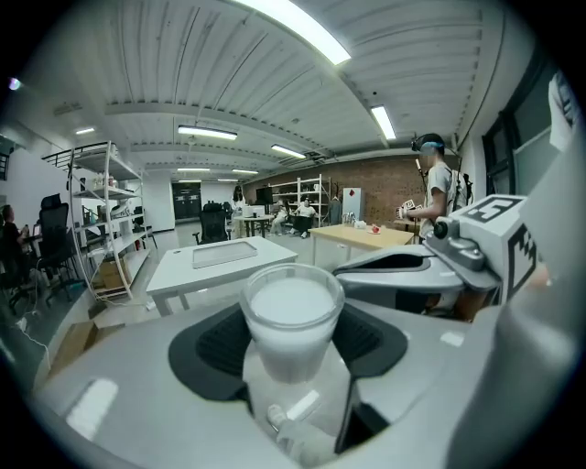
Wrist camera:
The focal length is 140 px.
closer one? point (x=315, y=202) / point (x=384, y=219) Point (x=384, y=219).
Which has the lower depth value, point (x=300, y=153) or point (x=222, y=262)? Point (x=222, y=262).
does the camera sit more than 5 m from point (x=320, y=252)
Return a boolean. False
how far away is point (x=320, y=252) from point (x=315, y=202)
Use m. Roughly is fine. 2.1 m.
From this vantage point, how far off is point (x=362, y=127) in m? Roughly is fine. 2.2 m.
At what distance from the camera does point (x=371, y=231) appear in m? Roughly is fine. 1.3 m.
